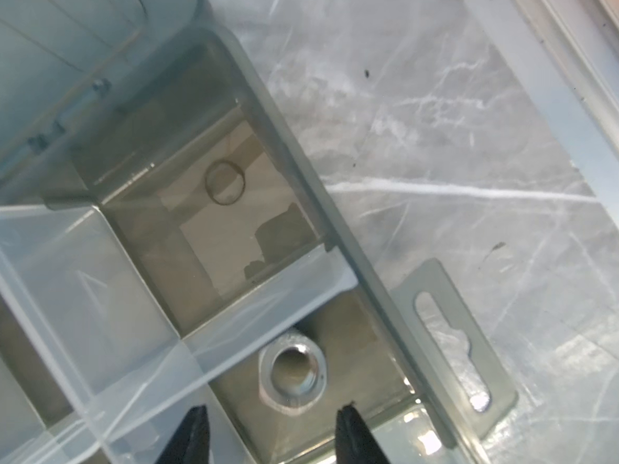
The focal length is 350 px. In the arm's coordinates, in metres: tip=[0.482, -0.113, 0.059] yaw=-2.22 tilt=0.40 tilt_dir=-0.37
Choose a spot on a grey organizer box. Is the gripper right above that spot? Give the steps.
Grey organizer box: pixel (5, 385)
Going straight down, the gripper lands at: (288, 356)
Error right in the image ≈ -0.118 m
Error up in the image ≈ -0.015 m
Image right, in the arm's axes = (cos(yaw), sin(yaw)) = (cos(-2.22), sin(-2.22)) = (-0.605, -0.797)
Image up, in the arm's axes = (-sin(yaw), cos(yaw)) = (0.797, -0.605)
Move = error right · image right + error up · image up = -0.118 · (-0.605, -0.797) + (-0.015) · (0.797, -0.605) = (0.059, 0.103) m
New position = tip + move = (0.482, -0.113) + (0.059, 0.103) = (0.541, -0.010) m
Length of the move = √(0.059² + 0.103²) = 0.119 m
Lined up (within 0.02 m)? 0.119 ≥ 0.02, so no
